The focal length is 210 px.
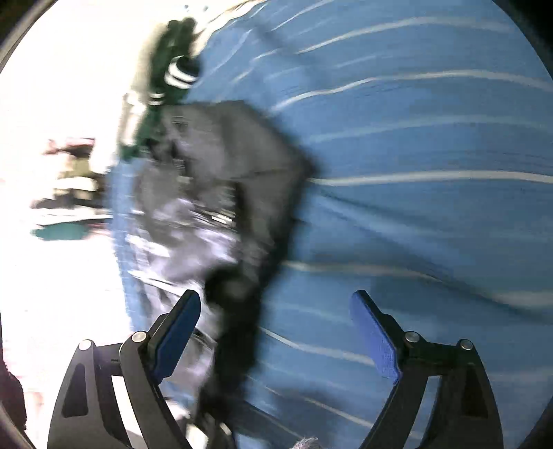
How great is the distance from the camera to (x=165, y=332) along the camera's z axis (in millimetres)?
75

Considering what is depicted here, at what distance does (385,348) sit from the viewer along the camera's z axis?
6.6cm

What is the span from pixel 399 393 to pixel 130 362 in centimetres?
8.8

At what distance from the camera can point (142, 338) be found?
0.067 meters

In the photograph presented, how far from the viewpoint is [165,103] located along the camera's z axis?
0.911 feet

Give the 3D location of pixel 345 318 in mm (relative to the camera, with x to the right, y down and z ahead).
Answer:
(54, 65, 142)

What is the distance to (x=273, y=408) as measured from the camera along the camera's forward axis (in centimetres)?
19.3

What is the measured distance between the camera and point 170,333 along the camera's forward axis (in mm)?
76

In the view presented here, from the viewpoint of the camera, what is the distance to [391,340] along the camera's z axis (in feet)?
0.213

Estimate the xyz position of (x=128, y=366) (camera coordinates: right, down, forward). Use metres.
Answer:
(-0.049, 0.047, 0.050)

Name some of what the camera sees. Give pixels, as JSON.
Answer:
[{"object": "jacket", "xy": [221, 194]}, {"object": "bedsheet", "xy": [415, 155]}]

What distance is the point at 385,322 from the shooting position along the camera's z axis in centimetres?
7.7

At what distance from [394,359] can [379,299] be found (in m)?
0.076
